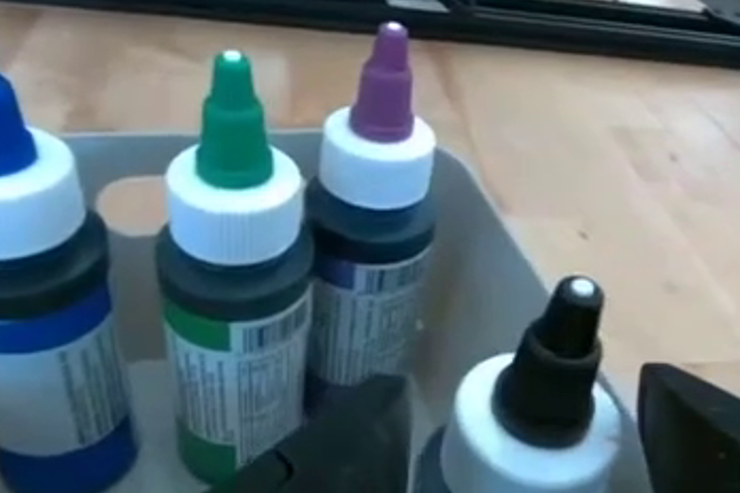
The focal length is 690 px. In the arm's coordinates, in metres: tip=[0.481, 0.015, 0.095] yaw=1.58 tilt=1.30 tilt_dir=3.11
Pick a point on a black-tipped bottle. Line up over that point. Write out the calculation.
Black-tipped bottle: pixel (526, 460)
Where the gripper would land: (526, 386)
Error right in the image ≈ -0.001 m
Error up in the image ≈ -0.016 m
Image right, in the arm's axes = (cos(yaw), sin(yaw)) = (cos(1.58), sin(1.58)) = (-0.009, 1.000)
Image up, in the arm's axes = (-sin(yaw), cos(yaw)) = (-1.000, -0.009)
Move = error right * image right + error up * image up = -0.001 * (-0.009, 1.000) + (-0.016) * (-1.000, -0.009) = (0.016, -0.001) m
New position = tip + move = (0.481, 0.015) + (0.016, -0.001) = (0.497, 0.014) m
Distance to move = sqrt(0.016^2 + (-0.001)^2) = 0.016 m
Already lined up (within 0.02 m)? 0.016 < 0.02, so yes
